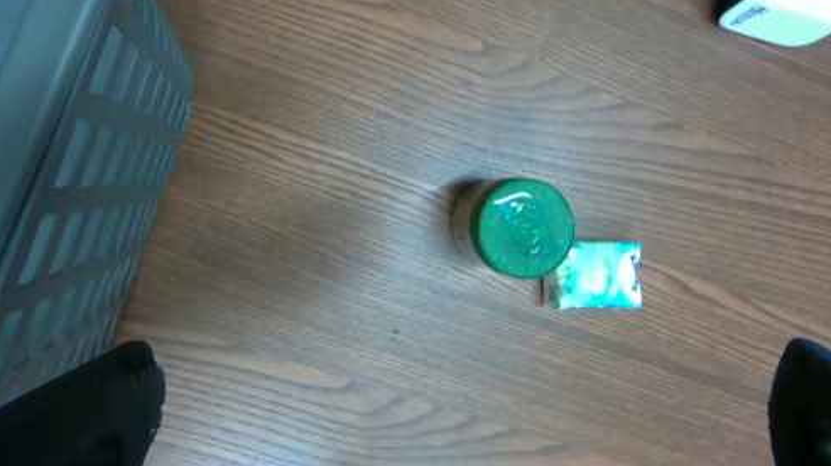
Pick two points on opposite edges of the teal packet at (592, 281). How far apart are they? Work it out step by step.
Actual size ≈ 4.8 cm
Endpoints: (592, 242), (592, 306)
Size in pixels = 306 - 242 = 64 px
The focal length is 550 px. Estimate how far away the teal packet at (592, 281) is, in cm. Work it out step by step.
Depth = focal length · actual size / size in pixels = 550 · 4.8 / 64 = 41.2 cm
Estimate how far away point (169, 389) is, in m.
0.40
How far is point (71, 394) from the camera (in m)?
0.07
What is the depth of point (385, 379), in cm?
42.0
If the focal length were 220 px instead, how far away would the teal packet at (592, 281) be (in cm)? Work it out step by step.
Depth = focal length · actual size / size in pixels = 220 · 4.8 / 64 = 16.5 cm
